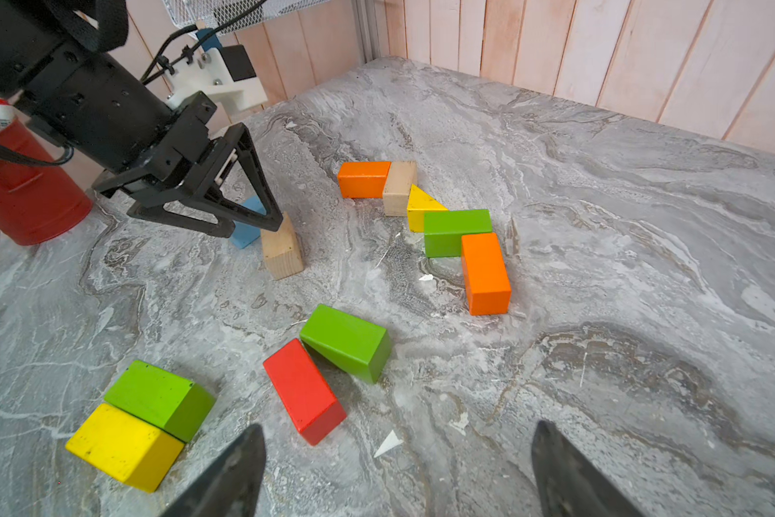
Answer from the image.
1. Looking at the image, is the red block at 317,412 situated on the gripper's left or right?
Left, judging by the image.
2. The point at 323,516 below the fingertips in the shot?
Yes.
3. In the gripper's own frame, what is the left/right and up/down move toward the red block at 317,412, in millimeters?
In gripper coordinates, pointing the fingers straight at the red block at 317,412 calls for a shift of 53 millimeters to the left and 86 millimeters down.
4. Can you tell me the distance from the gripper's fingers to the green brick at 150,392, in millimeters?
Something like 220 millimeters.
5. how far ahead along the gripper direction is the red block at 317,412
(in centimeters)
Roughly 7.9 centimeters.
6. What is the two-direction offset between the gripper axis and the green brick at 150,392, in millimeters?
To line the gripper up with the green brick at 150,392 in its own frame, it should move 174 millimeters to the left and 92 millimeters down.
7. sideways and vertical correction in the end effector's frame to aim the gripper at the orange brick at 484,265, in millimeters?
It's 64 millimeters to the right and 37 millimeters down.
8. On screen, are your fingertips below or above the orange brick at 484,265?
The fingertips appear below the orange brick at 484,265 in the image.
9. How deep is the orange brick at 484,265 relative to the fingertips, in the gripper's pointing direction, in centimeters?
Around 17.0 centimeters to go.
